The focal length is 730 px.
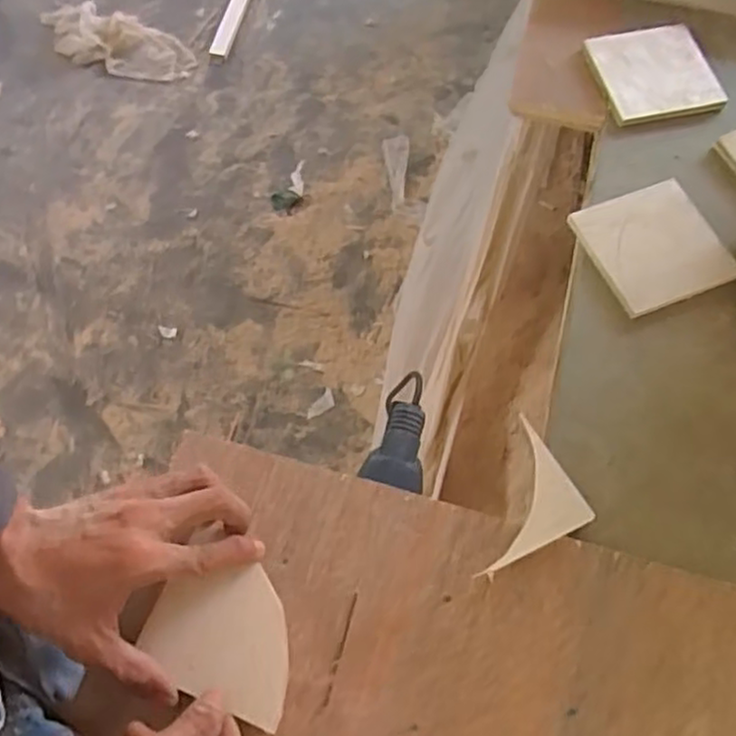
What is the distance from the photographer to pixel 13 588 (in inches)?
15.59

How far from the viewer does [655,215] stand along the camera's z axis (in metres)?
0.584

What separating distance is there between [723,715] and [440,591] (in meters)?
0.180

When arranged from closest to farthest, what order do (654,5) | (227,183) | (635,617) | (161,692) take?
(161,692) → (635,617) → (654,5) → (227,183)

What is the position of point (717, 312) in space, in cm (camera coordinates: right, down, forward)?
(26.4, -4.2, 55.7)

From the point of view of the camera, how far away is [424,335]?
4.313 ft

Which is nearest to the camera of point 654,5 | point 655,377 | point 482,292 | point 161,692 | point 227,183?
point 161,692

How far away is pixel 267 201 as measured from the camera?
1.514 metres

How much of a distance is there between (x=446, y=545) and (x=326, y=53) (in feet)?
4.868

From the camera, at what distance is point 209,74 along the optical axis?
1.648 metres

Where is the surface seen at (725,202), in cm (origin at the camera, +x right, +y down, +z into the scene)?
(30.2, -14.0, 62.1)

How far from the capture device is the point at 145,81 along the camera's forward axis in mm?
1635

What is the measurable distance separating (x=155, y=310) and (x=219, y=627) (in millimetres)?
1077

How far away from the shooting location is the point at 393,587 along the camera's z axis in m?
0.474

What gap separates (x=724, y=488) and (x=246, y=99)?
1401 mm

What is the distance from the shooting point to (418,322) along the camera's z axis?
1.342 meters

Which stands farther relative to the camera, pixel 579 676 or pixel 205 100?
pixel 205 100

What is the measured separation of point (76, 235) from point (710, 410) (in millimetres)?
1337

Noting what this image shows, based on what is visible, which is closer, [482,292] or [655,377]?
[655,377]

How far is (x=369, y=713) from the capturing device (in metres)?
0.444

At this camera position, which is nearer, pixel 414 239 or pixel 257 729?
pixel 257 729

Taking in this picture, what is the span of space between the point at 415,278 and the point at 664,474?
0.927m

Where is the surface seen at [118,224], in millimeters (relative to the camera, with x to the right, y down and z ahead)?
(-525, -303, 1504)
